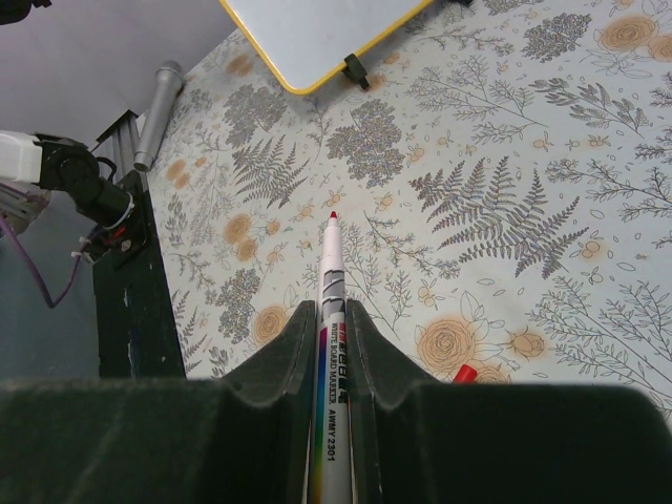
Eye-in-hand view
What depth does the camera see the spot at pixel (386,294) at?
13.8in from the camera.
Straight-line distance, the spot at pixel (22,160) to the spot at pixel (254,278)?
They're about 13.1in apart.
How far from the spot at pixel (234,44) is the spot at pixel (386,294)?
The distance is about 24.0in.
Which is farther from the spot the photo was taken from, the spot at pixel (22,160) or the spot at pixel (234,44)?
The spot at pixel (234,44) is the farther one.
